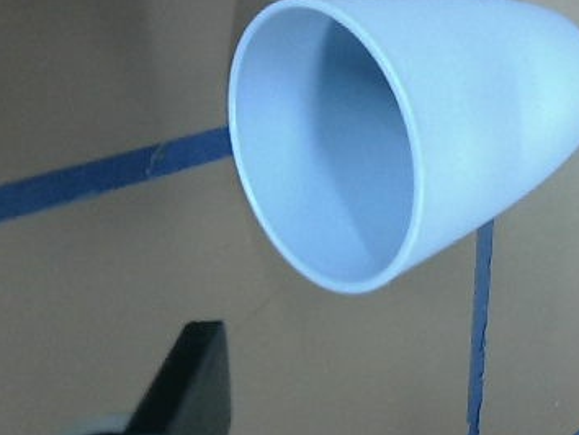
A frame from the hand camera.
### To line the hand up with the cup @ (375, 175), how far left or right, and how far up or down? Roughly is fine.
Left by 2 centimeters; up by 1 centimeter.

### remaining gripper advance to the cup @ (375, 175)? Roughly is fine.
9 centimeters.

